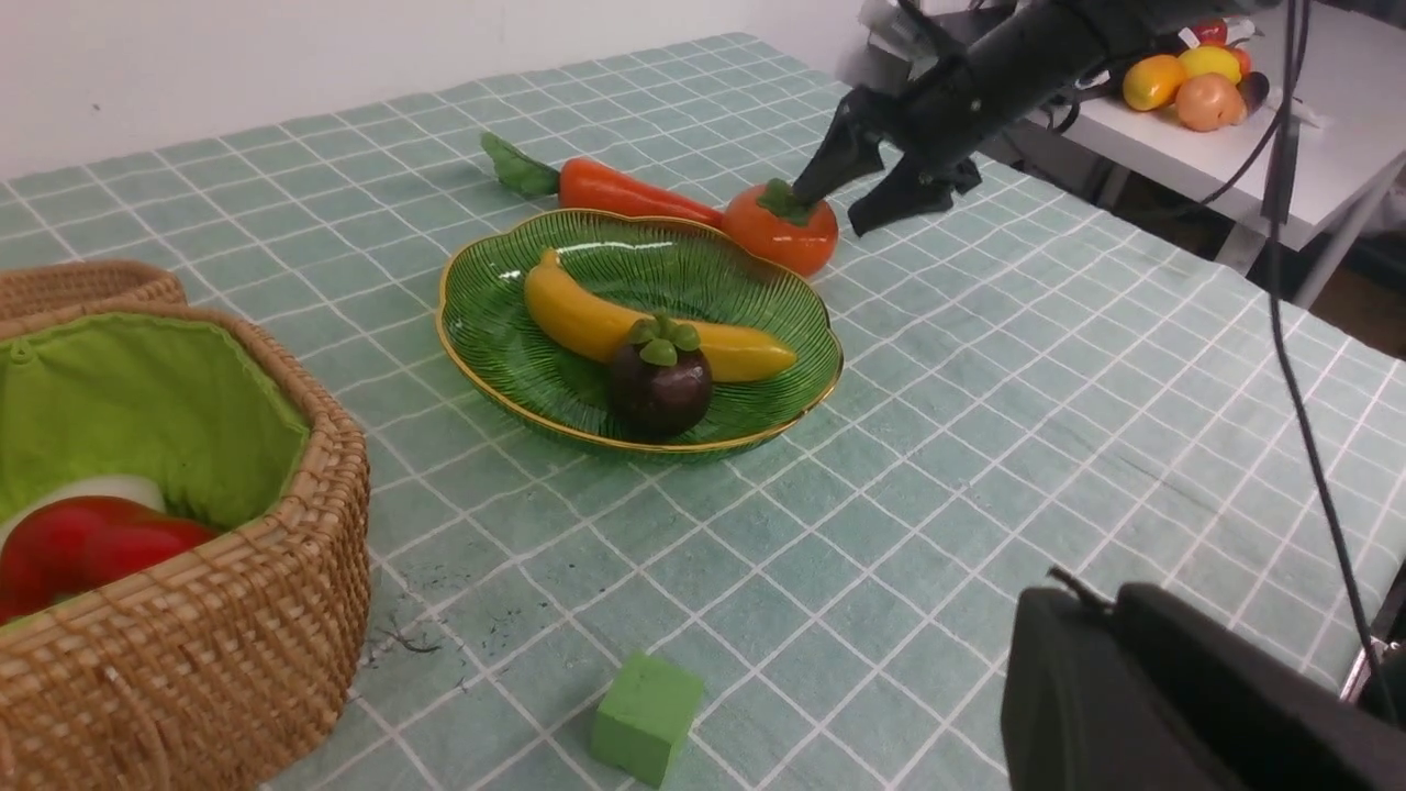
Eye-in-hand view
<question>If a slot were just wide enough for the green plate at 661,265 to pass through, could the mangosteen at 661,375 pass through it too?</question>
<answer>yes</answer>
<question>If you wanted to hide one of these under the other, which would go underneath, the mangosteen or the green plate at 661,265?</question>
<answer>the mangosteen</answer>
